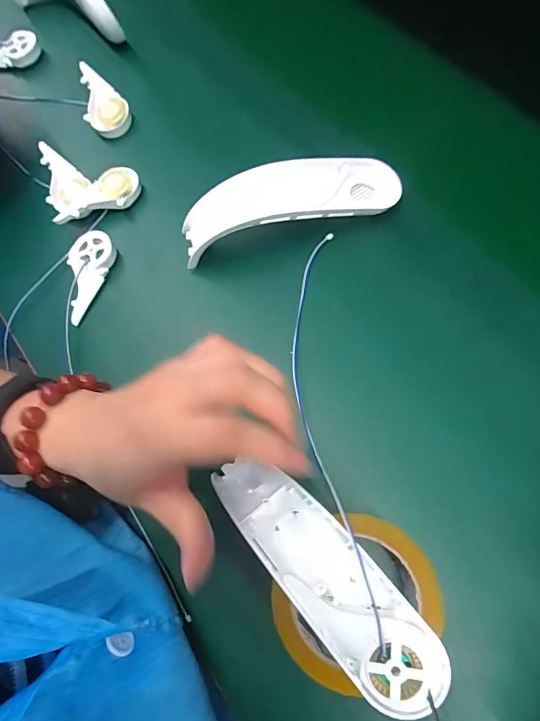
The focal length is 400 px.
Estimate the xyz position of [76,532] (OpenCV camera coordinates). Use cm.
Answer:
(-12.5, 11.3, 23.9)

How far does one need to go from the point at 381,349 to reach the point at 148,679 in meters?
0.33

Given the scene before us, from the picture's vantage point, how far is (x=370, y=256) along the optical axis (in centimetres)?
39.4

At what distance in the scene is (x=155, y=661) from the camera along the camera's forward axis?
22.7cm

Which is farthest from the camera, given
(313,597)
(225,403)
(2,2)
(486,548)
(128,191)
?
(2,2)

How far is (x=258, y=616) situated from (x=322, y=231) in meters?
0.33

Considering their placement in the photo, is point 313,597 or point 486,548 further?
point 486,548

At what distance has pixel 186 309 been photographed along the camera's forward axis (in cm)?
42.0

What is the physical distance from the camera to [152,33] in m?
0.62

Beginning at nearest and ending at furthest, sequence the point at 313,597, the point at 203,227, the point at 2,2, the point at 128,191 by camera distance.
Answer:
the point at 313,597, the point at 203,227, the point at 128,191, the point at 2,2

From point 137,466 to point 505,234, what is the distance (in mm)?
420

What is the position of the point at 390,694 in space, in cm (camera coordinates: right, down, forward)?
(6.4, 18.1, 19.7)

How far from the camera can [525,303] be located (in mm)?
382

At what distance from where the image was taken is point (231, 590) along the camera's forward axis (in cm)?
28.4

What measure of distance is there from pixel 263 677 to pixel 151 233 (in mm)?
416

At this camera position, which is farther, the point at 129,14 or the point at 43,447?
the point at 129,14

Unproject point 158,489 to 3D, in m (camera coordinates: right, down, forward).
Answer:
(-0.060, 0.071, 0.203)

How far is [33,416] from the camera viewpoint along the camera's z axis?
232 mm

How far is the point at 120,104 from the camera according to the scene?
470 mm

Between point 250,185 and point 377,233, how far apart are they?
0.12 meters

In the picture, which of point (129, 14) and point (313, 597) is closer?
point (313, 597)

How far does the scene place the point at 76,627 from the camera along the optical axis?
0.18 meters

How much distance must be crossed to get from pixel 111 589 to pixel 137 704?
6.4 cm
